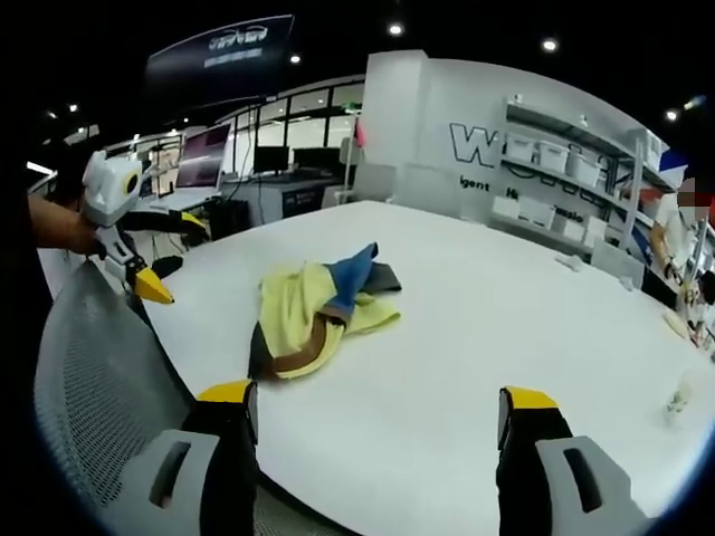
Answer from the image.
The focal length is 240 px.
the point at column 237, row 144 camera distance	444.1cm
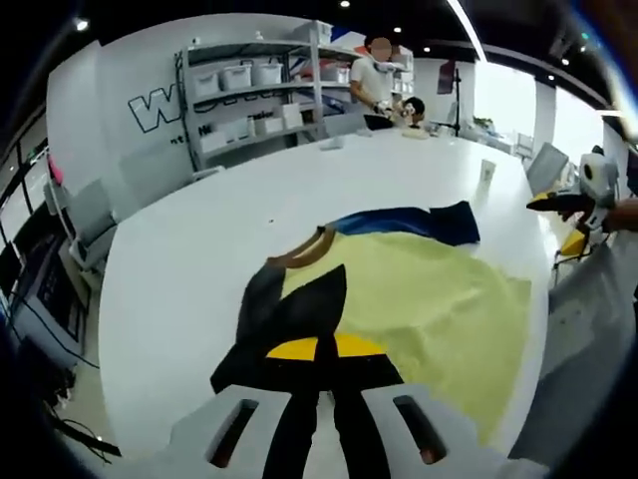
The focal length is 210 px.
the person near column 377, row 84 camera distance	138.5cm
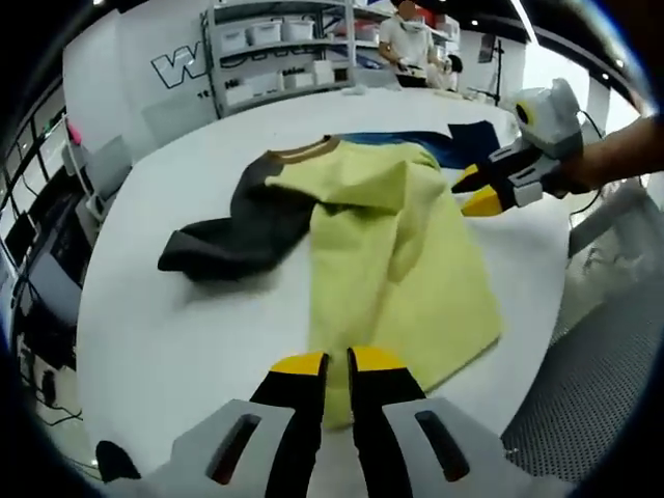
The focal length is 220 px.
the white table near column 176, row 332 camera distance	14.4cm
